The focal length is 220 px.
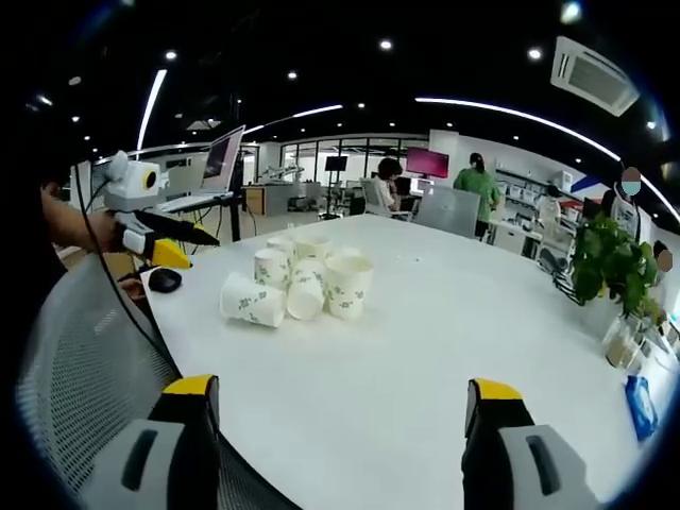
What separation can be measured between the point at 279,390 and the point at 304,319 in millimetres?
147

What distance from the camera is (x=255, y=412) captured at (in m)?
0.195

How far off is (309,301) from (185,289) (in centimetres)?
29.4

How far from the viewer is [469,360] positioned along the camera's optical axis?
0.283 m

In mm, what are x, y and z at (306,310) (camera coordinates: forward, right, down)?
(365, -55, 87)

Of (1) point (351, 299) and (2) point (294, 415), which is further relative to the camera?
(1) point (351, 299)

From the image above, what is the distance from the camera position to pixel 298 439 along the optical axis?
0.175 metres

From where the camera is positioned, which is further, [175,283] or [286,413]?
[175,283]

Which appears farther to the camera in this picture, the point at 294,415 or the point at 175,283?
the point at 175,283

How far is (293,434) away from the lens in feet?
0.591

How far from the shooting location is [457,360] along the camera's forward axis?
0.286 m

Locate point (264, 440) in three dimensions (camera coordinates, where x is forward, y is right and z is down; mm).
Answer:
(166, -79, 190)

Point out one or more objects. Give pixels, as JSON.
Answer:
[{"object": "white round table", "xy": [424, 351]}]

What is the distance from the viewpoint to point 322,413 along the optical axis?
0.208 meters

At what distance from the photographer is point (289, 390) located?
0.232 meters

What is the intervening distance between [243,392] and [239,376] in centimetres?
2.6

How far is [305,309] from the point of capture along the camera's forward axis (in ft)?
1.196

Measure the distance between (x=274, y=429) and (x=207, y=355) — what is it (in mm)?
148
